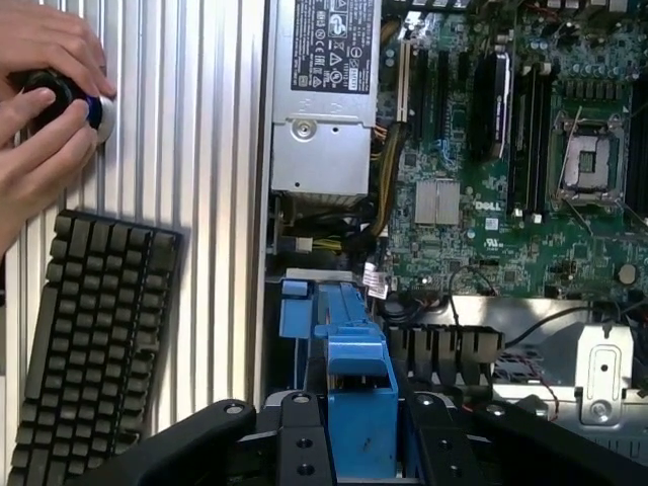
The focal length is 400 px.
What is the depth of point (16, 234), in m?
0.41
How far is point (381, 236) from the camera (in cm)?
35.7
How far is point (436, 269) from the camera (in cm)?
41.0
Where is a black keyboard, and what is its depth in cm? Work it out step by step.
Pixel: (90, 343)
Endpoints: (33, 346), (154, 369)
Apparent size = √((154 - 33)² + (369 - 346)²) = 123 px
Real size ≈ 12.1 cm
Distance = focal length × real size / apparent size = 400 × 12.1 / 123 = 39.3 cm
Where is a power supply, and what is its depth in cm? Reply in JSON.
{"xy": [328, 91], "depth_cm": 25.5}
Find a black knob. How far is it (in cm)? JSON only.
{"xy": [61, 95], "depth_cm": 36.9}
